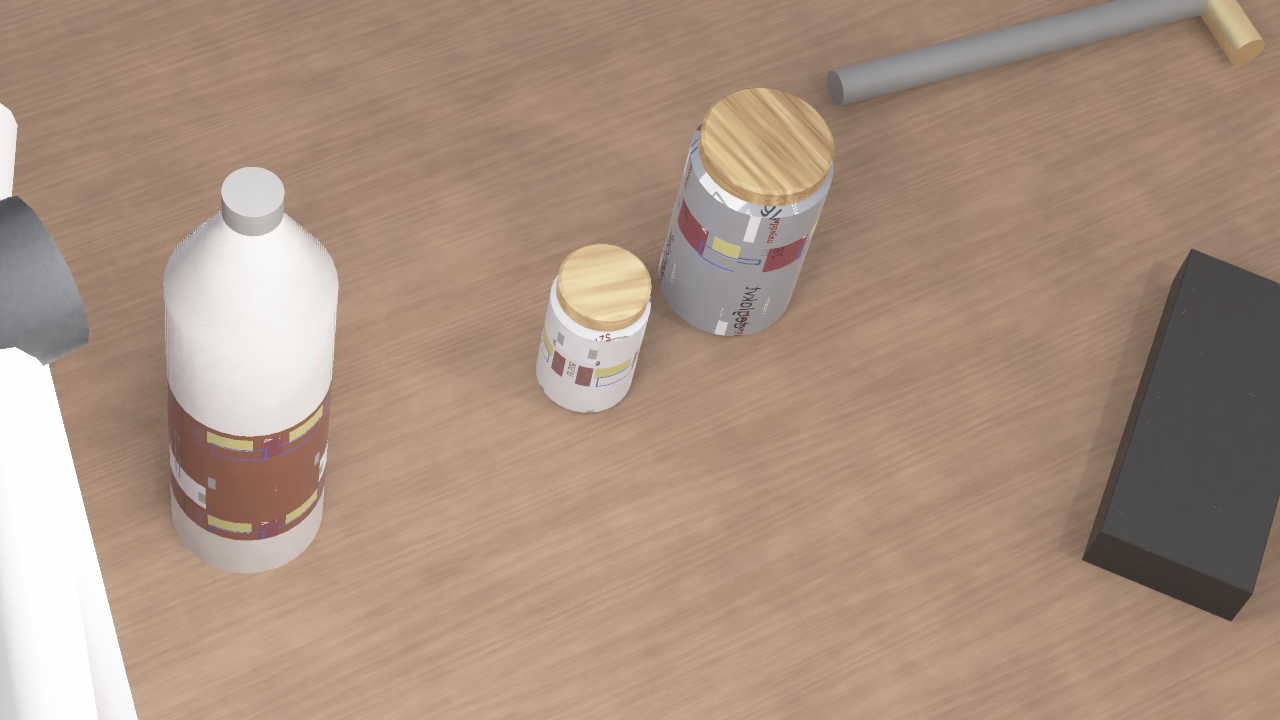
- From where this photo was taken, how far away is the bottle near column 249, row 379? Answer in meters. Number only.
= 1.22
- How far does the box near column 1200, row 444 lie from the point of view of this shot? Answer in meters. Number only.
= 1.49
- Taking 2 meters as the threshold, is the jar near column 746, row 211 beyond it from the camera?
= no
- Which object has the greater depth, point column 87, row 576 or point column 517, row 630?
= point column 517, row 630
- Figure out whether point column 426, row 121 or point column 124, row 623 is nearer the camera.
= point column 124, row 623
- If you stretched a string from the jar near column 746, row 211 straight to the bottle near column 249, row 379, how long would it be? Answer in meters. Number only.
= 0.34
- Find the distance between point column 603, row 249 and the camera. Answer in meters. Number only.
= 1.42
